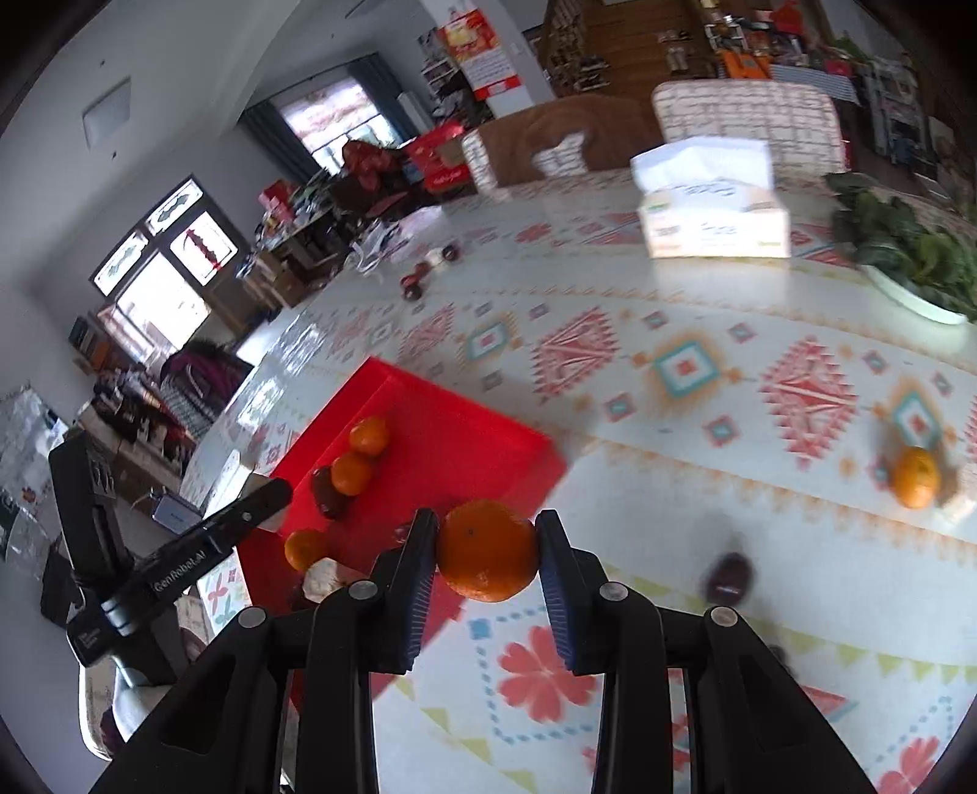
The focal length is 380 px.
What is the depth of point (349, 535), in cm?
28.0
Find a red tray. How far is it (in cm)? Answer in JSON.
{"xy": [452, 451], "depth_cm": 28.2}
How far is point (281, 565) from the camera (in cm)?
29.5
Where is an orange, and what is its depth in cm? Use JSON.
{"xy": [486, 549], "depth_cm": 10.3}
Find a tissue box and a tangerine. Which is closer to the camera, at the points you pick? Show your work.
Tissue box: pixel (724, 216), depth ≈ 23.7 cm
Tangerine: pixel (351, 473), depth ≈ 28.5 cm
Depths: 23.7 < 28.5
Closer to the camera: tissue box
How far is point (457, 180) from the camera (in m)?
2.346
